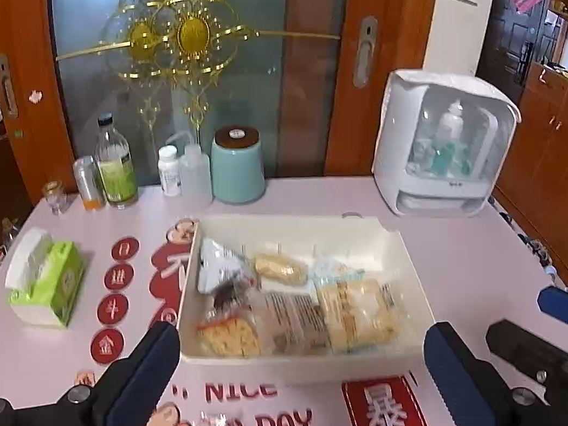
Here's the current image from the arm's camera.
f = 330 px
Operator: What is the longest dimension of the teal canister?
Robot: 16.2 cm.
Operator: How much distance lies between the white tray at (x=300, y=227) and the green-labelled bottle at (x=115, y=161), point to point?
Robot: 38.1 cm.
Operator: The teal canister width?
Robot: 10.4 cm.
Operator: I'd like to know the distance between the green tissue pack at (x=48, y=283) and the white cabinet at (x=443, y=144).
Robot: 74.0 cm.
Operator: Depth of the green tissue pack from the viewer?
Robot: 39.5 cm.
